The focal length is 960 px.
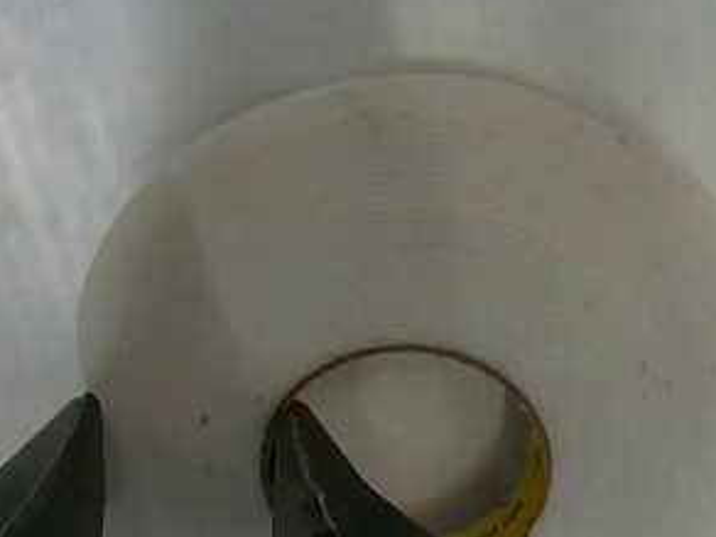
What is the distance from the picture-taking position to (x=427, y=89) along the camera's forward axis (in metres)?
0.131

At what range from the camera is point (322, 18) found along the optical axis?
135mm

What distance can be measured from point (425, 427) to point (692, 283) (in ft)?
0.143

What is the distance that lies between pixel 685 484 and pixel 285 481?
0.073 meters

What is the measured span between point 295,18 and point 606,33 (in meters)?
0.043

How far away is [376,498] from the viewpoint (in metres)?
0.101

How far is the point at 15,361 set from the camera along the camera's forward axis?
0.148 m

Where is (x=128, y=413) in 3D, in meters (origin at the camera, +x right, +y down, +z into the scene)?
(-0.035, 0.022, 0.142)

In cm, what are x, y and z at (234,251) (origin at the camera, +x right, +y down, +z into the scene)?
(-1.8, -0.2, 13.6)

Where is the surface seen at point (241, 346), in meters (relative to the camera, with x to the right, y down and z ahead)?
(-0.017, 0.012, 0.141)

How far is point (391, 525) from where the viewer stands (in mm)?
96

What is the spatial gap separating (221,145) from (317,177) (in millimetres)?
14

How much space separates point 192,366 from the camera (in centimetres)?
14.1

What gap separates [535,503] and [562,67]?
67 millimetres

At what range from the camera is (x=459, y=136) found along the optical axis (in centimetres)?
13.3

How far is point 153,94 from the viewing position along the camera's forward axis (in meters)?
0.136

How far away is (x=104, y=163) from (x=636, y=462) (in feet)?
0.307

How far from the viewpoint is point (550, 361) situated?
0.480 ft
